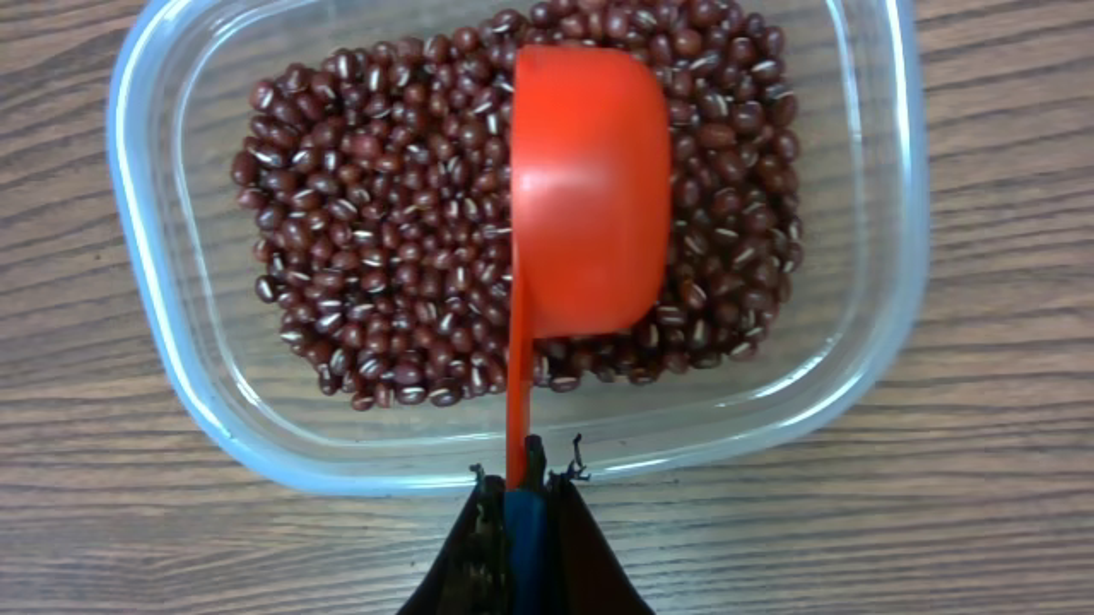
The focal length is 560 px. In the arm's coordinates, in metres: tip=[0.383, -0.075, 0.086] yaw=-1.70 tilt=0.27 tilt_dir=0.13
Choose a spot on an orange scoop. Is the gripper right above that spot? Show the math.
Orange scoop: at (590, 111)
Where the gripper would land: (563, 363)
Gap right in the picture ~ 0.006 m
Gap up in the picture ~ 0.067 m
Picture right, in the arm's axes = (cos(yaw), sin(yaw)) = (cos(-1.70), sin(-1.70)) = (-0.129, -0.992)
Picture up, in the arm's axes = (-sin(yaw), cos(yaw)) = (0.992, -0.129)
Move = gap right * picture right + gap up * picture up = 0.006 * (-0.129, -0.992) + 0.067 * (0.992, -0.129) = (0.066, -0.015) m
Goal = tip + move = (0.383, -0.075) + (0.066, -0.015) = (0.449, -0.090) m
Length of the move = sqrt(0.066**2 + (-0.015)**2) = 0.068 m
Lined up (within 0.02 m)? 0.068 >= 0.02, so no
